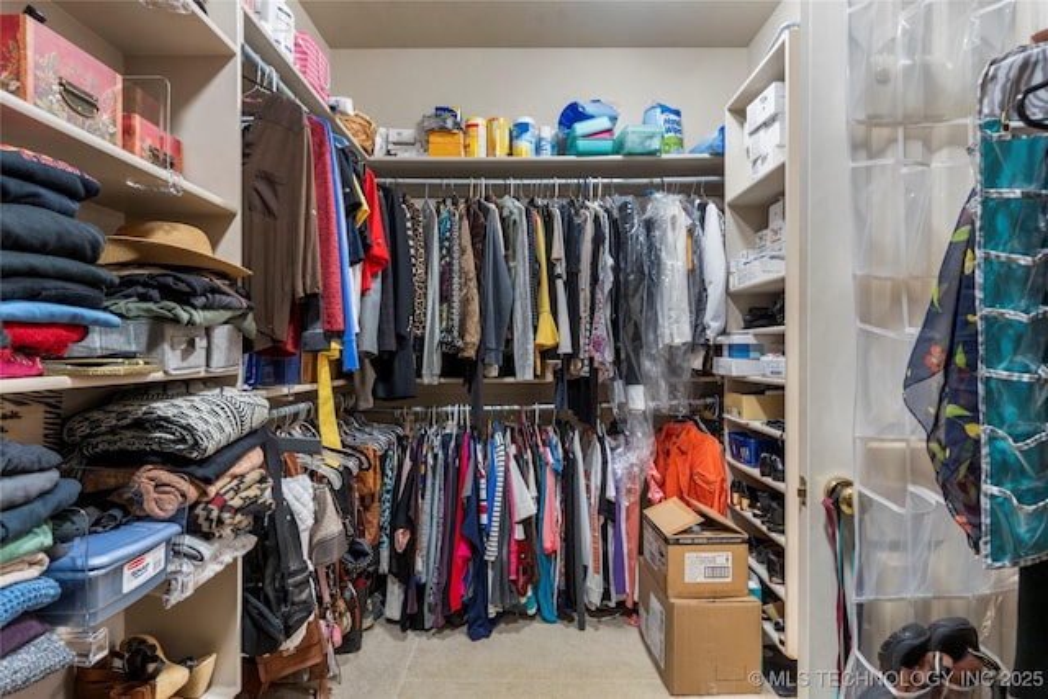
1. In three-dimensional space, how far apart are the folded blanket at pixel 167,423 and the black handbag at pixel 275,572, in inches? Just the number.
23.2
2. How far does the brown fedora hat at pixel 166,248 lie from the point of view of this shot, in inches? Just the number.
54.3
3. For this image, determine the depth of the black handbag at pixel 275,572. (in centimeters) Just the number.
170.3
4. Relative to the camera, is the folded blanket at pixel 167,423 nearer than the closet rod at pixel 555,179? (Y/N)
Y
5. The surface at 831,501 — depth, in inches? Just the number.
64.4
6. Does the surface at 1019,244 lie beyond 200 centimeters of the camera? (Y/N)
N
